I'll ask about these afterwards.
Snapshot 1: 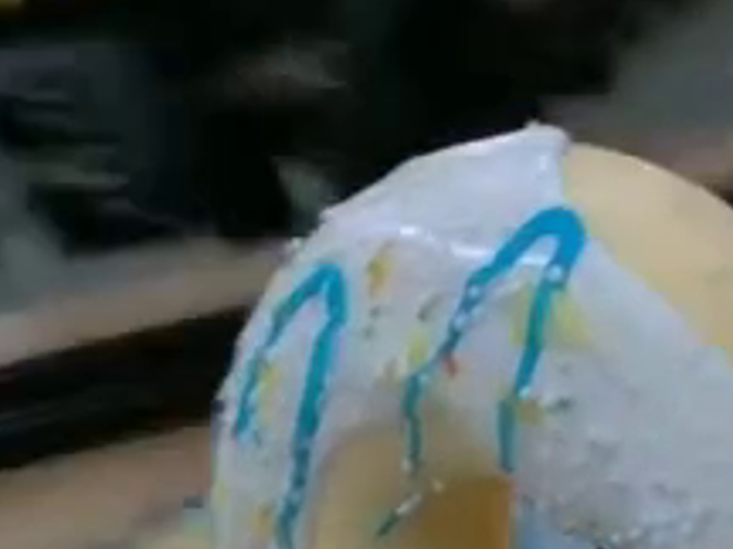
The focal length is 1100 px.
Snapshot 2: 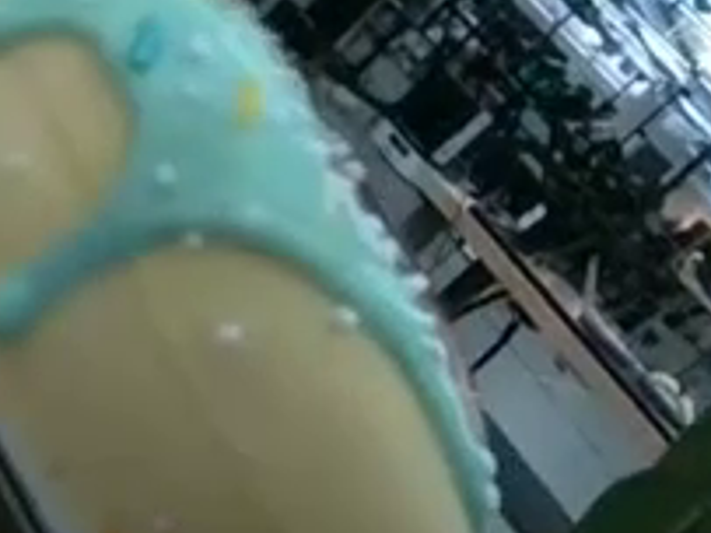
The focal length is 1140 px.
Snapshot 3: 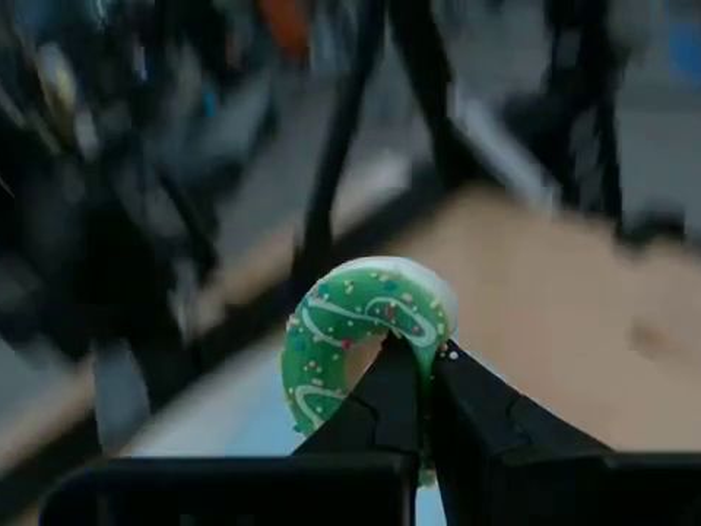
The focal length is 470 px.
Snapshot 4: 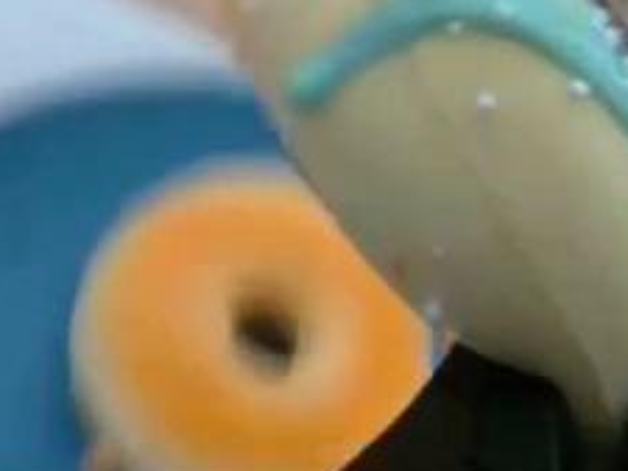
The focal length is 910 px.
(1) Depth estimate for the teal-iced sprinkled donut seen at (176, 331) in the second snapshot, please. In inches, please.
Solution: 2.8 inches.
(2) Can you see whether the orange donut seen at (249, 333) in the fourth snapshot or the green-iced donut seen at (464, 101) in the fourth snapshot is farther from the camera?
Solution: The orange donut.
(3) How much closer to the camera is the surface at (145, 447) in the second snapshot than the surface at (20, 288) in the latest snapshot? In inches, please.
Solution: 5.3 inches.
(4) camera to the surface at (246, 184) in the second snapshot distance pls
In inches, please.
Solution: 2.9 inches.
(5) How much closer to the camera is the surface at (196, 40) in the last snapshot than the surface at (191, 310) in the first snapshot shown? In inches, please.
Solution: 13.3 inches.
